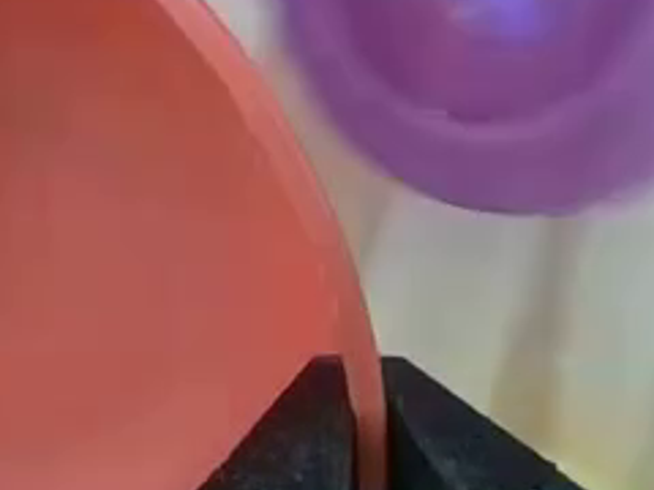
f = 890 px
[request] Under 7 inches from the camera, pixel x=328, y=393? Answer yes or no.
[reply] Yes
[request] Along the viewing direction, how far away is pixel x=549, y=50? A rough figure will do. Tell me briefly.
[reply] It's roughly 10 inches from the lens.
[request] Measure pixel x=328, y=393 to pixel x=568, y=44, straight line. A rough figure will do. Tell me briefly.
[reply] It's about 7 inches.
